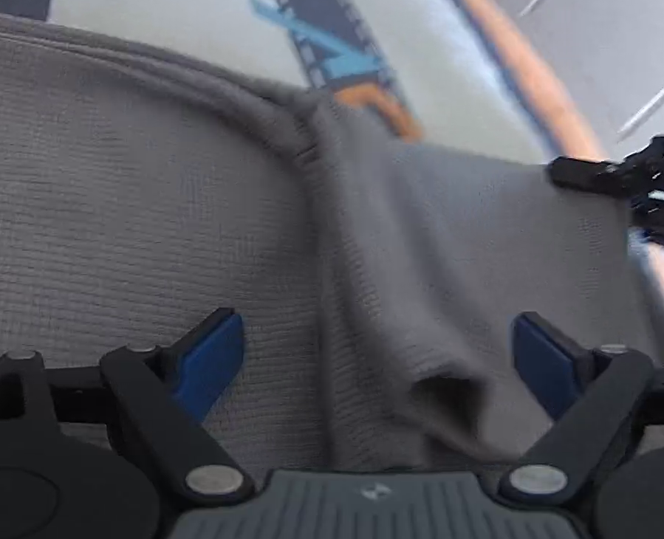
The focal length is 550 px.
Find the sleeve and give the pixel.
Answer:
(439, 209)

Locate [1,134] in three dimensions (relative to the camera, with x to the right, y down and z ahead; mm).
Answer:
(-107, -40, 151)

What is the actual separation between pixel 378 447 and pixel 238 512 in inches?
3.72

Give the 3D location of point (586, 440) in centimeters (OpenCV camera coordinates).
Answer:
(3.5, 2.5, 7.0)

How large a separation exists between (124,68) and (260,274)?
3.55 inches

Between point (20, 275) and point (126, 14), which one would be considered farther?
point (126, 14)

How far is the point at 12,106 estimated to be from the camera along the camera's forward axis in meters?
0.158

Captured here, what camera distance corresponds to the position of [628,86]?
4.182ft

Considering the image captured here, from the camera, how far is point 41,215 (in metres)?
0.147

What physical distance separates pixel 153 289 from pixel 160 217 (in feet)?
0.081

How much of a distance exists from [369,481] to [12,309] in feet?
0.369

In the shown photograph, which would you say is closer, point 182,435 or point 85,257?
point 182,435

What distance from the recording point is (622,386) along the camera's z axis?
0.271ft

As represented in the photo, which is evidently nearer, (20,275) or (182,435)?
(182,435)

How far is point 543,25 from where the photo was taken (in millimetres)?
1490

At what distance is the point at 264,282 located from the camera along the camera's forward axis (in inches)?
6.66

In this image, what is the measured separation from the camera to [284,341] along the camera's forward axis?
0.161 meters

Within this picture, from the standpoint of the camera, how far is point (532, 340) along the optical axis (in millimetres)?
122
